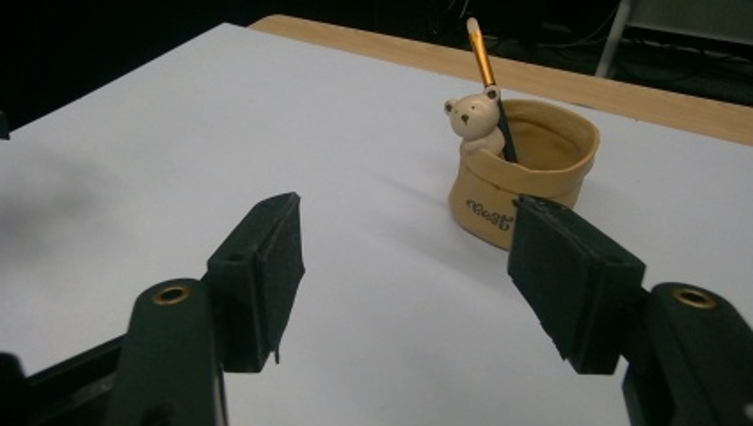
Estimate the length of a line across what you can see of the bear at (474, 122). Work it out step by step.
True span: about 3.1 cm
Edge pixels: (472, 94), (476, 149)
Span in pixels = sqrt((476 - 472)^2 + (149 - 94)^2) = 55 px
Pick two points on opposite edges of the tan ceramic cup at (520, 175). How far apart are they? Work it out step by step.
True span: about 9.5 cm
Edge pixels: (488, 239), (554, 108)
Span in pixels = sqrt((554 - 488)^2 + (239 - 108)^2) = 147 px
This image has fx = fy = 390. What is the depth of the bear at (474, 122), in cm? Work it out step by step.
Distance = focal length * true span / span in pixels = 390 * 3.1 / 55 = 22.0 cm
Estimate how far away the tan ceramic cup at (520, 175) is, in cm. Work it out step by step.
Distance = focal length * true span / span in pixels = 390 * 9.5 / 147 = 25.2 cm
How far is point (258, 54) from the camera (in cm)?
52.9
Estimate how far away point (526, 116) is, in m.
0.26
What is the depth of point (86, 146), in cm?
42.4
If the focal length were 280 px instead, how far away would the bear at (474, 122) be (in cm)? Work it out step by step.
Distance = focal length * true span / span in pixels = 280 * 3.1 / 55 = 15.8 cm
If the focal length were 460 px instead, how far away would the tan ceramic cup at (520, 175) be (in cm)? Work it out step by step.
Distance = focal length * true span / span in pixels = 460 * 9.5 / 147 = 29.7 cm
